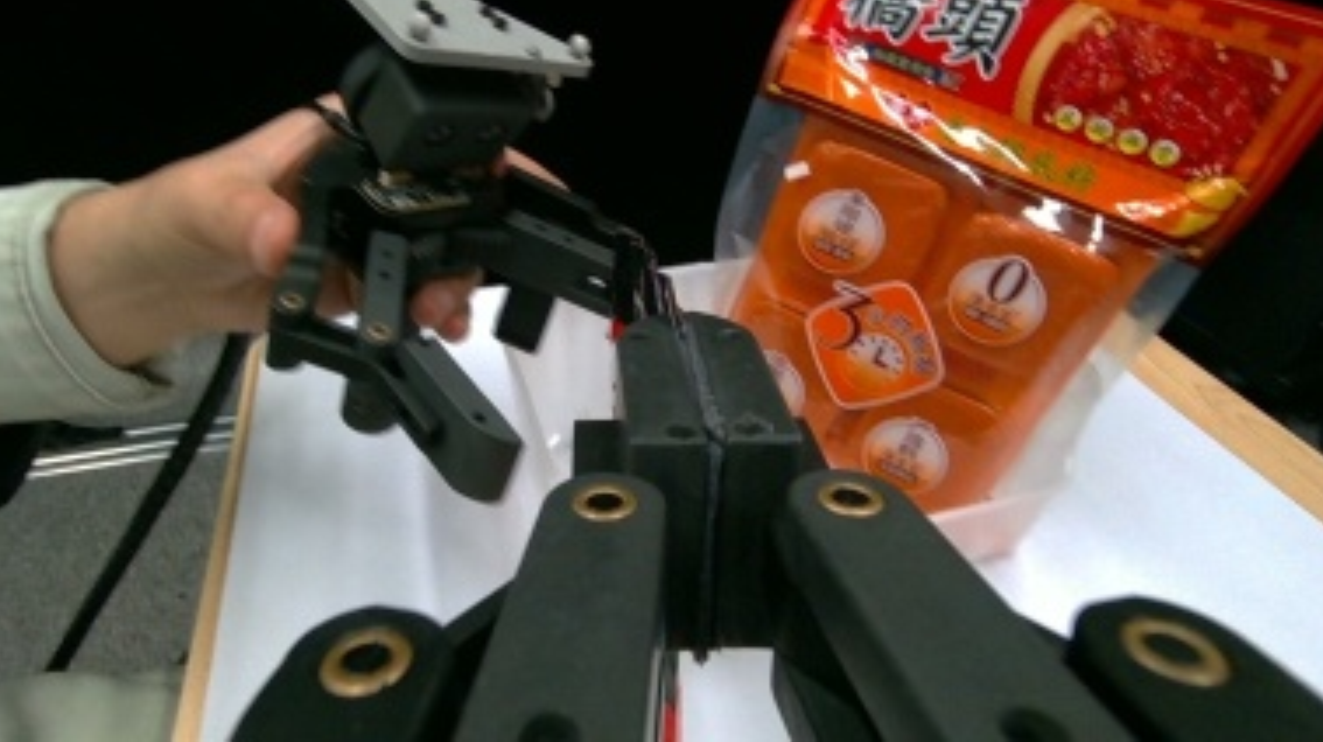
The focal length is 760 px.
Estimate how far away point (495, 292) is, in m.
0.52
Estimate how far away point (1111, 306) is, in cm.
29.3
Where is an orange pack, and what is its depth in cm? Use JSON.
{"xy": [1041, 110], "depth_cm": 29.0}
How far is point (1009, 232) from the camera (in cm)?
29.8
